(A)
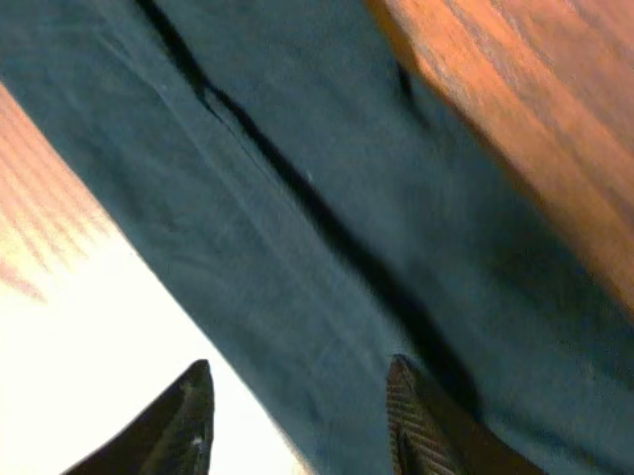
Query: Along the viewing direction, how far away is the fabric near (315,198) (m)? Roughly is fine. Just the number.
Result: 0.18
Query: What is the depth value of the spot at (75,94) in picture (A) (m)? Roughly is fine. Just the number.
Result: 0.20
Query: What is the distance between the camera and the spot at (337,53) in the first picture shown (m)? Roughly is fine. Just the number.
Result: 0.17
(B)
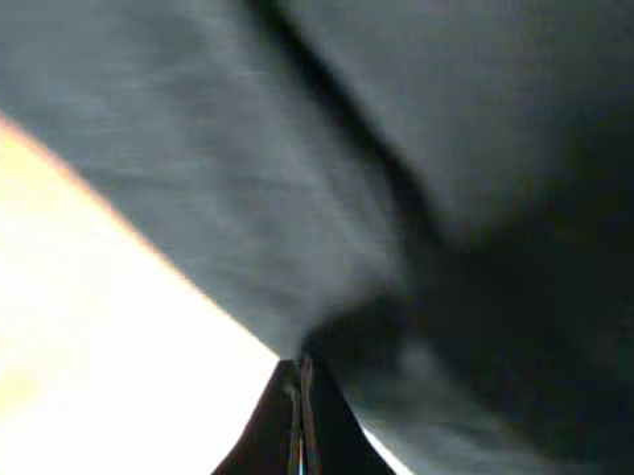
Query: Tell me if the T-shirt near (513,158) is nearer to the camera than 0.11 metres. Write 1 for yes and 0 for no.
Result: 1
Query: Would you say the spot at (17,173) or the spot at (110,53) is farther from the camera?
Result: spot at (17,173)
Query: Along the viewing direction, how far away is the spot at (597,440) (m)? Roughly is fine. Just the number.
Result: 0.08
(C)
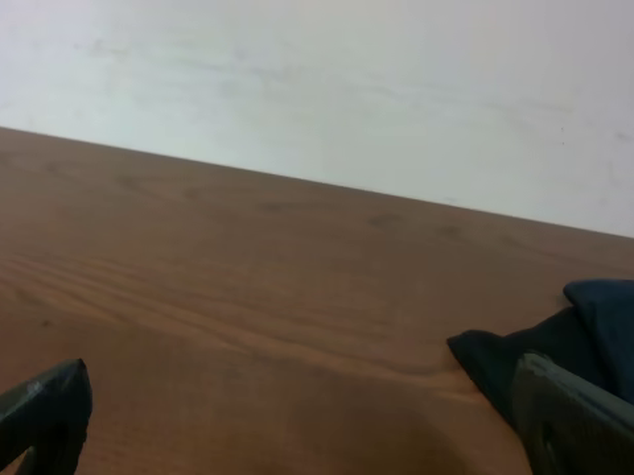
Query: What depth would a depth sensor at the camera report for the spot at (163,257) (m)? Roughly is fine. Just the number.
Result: 0.42
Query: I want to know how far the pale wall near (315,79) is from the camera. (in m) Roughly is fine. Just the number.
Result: 0.55
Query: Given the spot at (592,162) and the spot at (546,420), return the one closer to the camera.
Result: spot at (546,420)
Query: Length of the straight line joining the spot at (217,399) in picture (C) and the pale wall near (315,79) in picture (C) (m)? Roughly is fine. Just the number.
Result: 0.41
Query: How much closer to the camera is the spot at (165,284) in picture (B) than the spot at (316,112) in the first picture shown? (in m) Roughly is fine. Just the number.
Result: 0.05
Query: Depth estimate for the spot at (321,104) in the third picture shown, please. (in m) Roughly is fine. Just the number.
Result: 0.56
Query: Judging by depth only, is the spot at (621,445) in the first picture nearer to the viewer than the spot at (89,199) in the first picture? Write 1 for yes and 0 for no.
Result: 1
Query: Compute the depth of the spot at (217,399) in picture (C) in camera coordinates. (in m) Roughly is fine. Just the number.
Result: 0.29
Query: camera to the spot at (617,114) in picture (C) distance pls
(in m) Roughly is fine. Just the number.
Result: 0.52
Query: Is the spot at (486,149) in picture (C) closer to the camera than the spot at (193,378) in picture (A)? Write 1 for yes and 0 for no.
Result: 0
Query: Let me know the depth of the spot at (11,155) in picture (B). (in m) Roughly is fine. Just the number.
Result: 0.14
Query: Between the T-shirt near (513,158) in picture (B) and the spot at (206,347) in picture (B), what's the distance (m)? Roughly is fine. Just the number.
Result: 0.09
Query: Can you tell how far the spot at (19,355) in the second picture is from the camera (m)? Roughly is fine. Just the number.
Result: 0.18
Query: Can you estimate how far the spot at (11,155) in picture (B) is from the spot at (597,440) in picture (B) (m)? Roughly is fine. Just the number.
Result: 0.18
